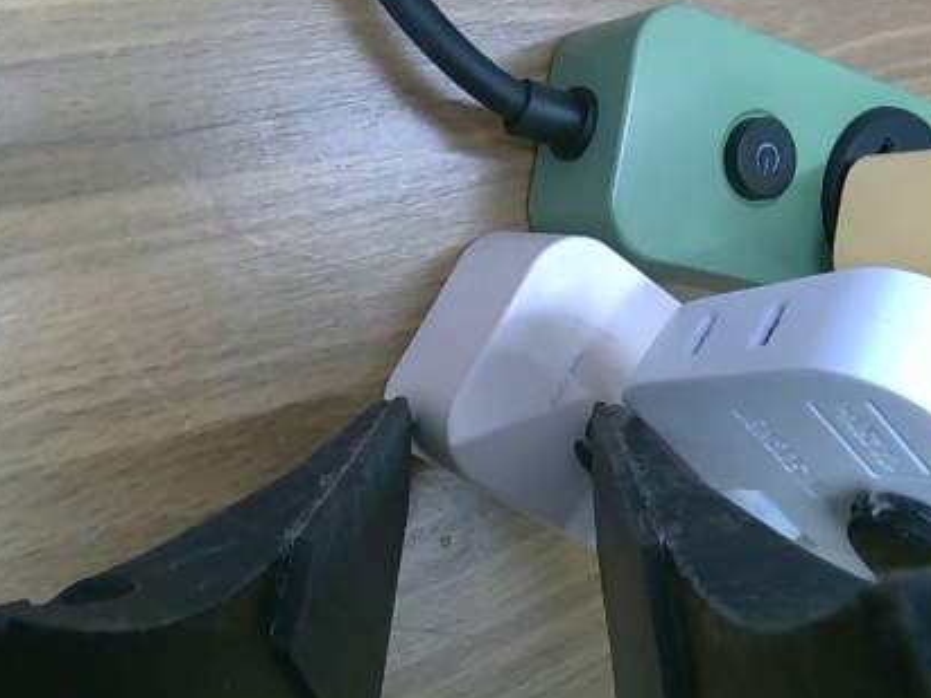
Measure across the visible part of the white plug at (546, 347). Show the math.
Physical size ≈ 4.4 cm
Edge pixels: (478, 485), (598, 245)
Size in pixels = sqrt((598 - 478)^2 + (485 - 245)^2) = 268 px
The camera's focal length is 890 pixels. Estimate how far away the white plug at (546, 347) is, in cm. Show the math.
Distance = focal length * physical size / size in pixels = 890 * 4.4 / 268 = 14.6 cm
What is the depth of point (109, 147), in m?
0.137
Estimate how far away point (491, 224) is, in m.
0.169
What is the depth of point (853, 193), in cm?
16.1
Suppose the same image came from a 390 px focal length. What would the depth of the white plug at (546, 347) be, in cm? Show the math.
Distance = focal length * physical size / size in pixels = 390 * 4.4 / 268 = 6.4 cm
